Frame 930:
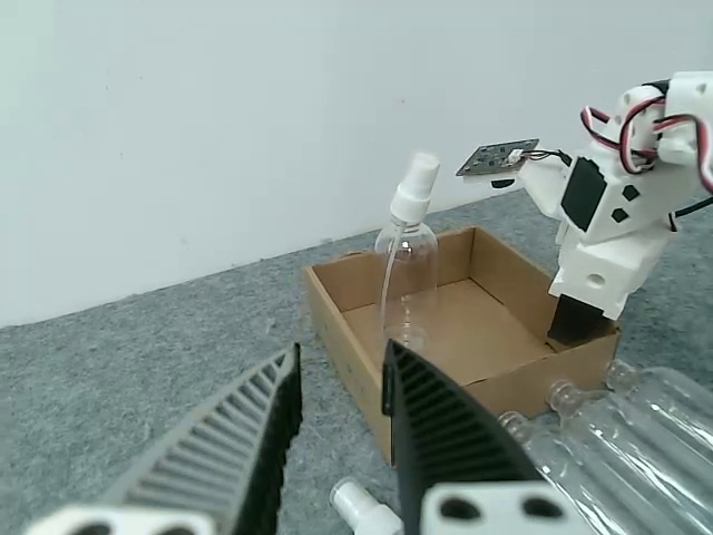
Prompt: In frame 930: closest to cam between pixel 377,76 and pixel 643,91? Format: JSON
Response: {"result": "pixel 643,91"}

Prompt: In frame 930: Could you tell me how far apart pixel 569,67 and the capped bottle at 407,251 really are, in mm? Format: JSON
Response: {"result_mm": 402}

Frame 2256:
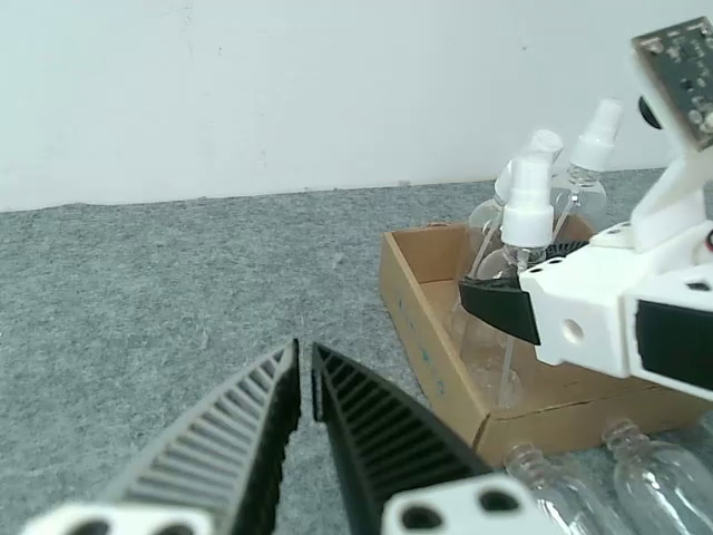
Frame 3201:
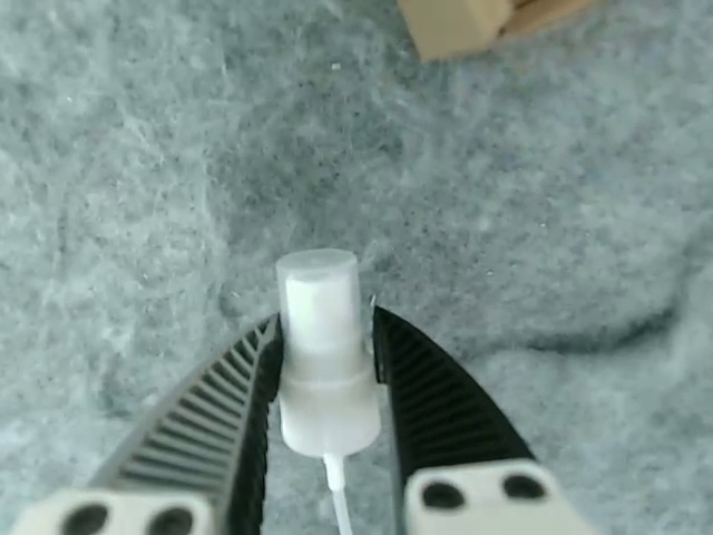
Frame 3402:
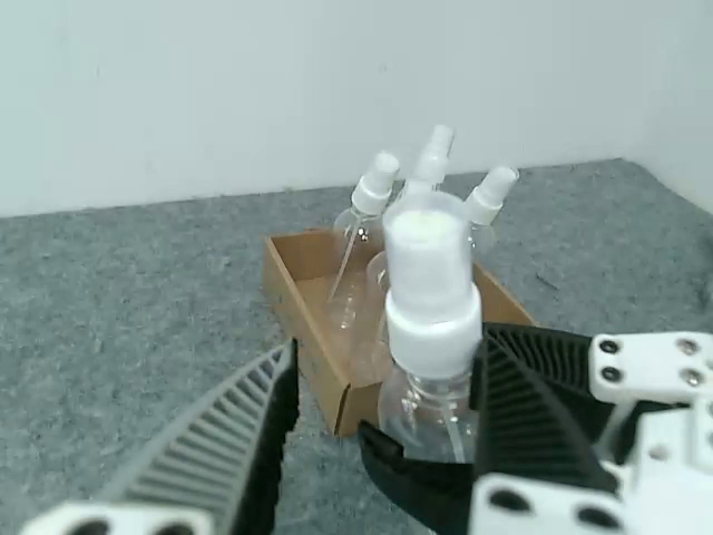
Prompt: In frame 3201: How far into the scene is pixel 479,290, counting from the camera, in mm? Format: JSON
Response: {"result_mm": 136}

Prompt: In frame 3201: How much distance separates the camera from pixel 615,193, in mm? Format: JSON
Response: {"result_mm": 126}

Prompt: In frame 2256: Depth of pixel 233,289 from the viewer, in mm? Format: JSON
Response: {"result_mm": 447}

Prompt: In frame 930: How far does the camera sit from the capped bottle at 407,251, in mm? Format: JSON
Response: {"result_mm": 319}

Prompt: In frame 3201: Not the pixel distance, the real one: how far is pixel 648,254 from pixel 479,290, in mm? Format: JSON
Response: {"result_mm": 43}

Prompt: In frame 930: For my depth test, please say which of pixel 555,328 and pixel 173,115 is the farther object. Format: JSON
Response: {"result": "pixel 173,115"}

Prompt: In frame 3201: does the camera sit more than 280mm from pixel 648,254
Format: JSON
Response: {"result": false}

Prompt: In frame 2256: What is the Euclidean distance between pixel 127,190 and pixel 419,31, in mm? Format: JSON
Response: {"result_mm": 350}

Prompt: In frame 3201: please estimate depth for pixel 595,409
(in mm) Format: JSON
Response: {"result_mm": 147}

